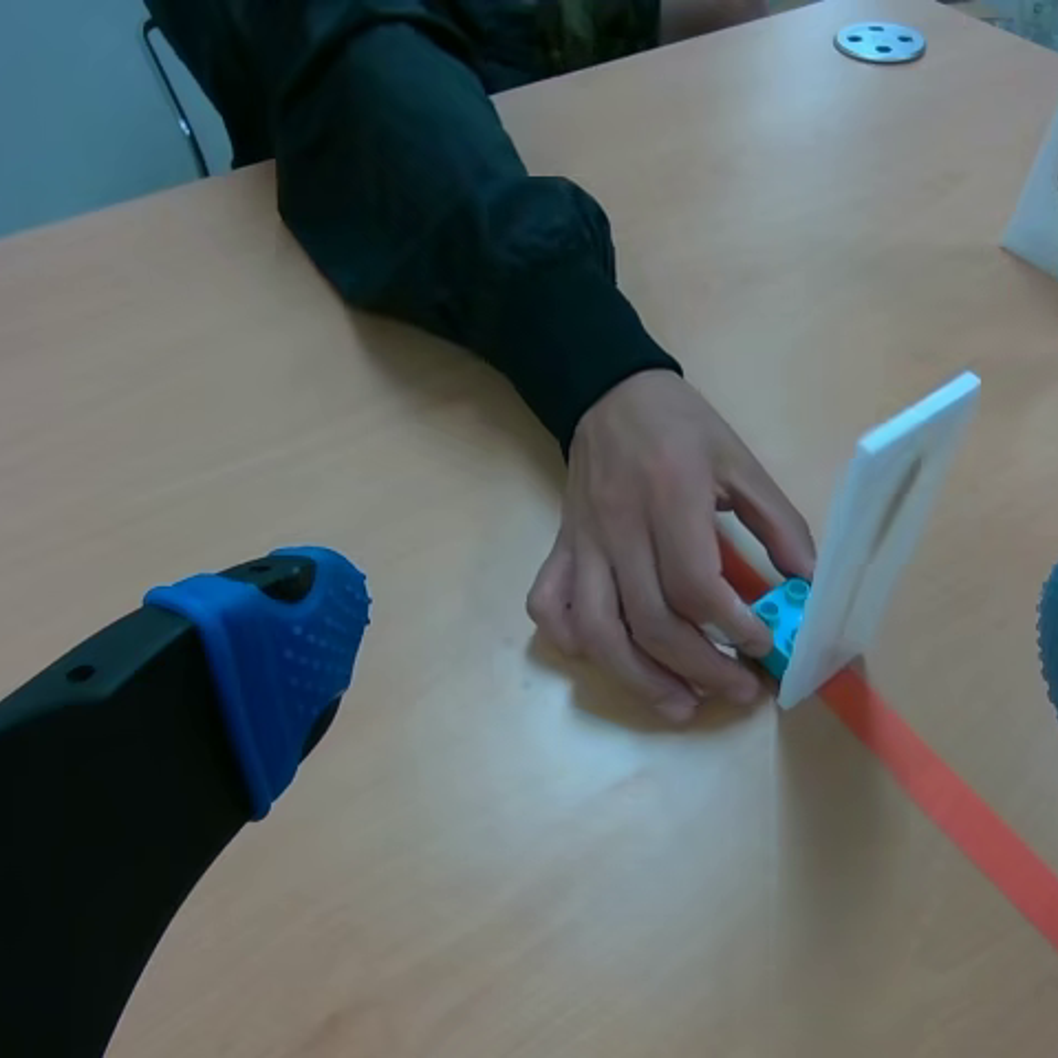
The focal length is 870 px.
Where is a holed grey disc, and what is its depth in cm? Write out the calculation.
Pixel: (882, 40)
Opposite edges: (834, 44), (924, 44)
Span in the image = 924 - 834 = 90 px
Real span ≈ 7.8 cm
Depth = focal length * real span / span in the image = 870 * 7.8 / 90 = 75.4 cm
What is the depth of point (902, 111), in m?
0.652
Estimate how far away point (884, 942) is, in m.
0.280
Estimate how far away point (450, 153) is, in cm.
42.3
